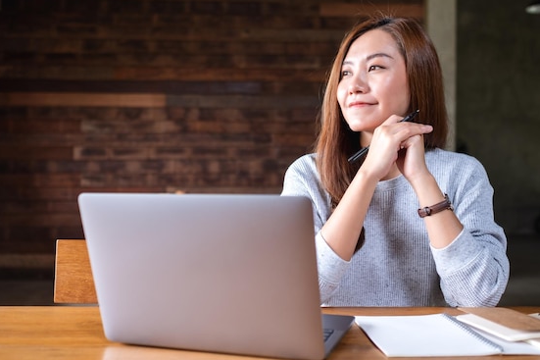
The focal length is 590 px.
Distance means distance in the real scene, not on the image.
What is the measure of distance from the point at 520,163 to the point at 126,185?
8.19m

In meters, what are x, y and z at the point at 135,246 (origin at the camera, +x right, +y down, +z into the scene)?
(-0.20, 0.10, 0.89)

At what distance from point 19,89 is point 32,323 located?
4957 mm

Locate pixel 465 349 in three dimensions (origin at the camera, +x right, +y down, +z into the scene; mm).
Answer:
(304, 264, 925)

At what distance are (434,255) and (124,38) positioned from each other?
478 cm

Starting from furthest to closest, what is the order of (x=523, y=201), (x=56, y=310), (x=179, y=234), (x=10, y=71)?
(x=523, y=201) → (x=10, y=71) → (x=56, y=310) → (x=179, y=234)

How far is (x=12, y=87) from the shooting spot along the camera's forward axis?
5.59 meters

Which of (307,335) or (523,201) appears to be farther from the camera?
(523,201)

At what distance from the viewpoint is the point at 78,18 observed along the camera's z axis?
5.54 m

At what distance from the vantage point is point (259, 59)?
223 inches

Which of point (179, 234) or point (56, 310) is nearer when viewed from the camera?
point (179, 234)

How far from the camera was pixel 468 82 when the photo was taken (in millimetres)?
11089

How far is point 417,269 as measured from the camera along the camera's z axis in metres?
1.58

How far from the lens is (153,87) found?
561cm

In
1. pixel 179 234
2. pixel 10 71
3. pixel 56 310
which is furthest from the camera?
pixel 10 71

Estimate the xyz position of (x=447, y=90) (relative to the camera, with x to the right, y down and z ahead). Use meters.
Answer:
(1.64, -0.82, 5.48)

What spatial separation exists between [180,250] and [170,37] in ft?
16.4

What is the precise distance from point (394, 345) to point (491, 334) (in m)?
0.19

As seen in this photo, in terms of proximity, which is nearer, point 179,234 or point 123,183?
point 179,234

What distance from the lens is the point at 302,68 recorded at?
18.7 feet

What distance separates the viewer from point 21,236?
18.6 feet

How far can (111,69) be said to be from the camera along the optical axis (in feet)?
18.3

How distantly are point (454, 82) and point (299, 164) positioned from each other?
4164 mm
